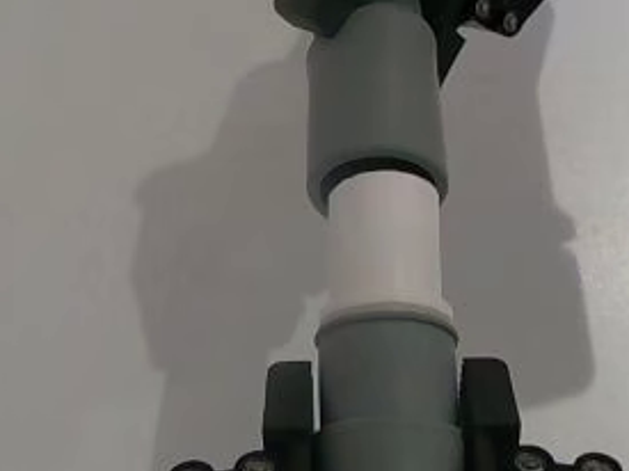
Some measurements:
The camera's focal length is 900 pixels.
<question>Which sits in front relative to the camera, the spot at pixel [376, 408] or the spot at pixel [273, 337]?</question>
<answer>spot at pixel [376, 408]</answer>
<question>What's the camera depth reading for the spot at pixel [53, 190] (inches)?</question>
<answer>11.8</answer>
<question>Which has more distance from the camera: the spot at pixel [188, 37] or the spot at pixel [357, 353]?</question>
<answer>spot at pixel [188, 37]</answer>
